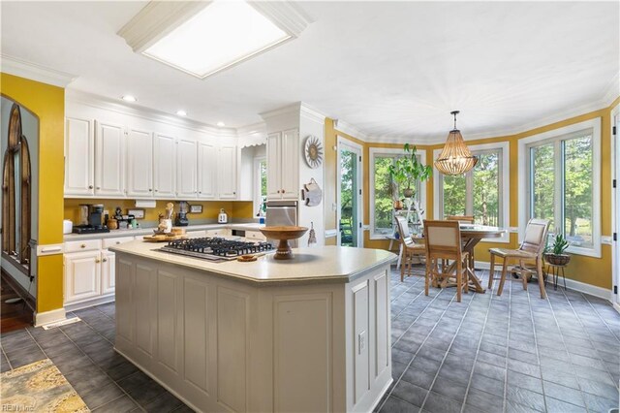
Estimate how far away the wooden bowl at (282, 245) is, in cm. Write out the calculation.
Edge pixels: (259, 229), (307, 229)
True size: about 28.9 cm
Size in pixels = 307 - 259 = 48 px
Focal length: about 290 px
Depth = focal length * true size / size in pixels = 290 * 28.9 / 48 = 174.6 cm
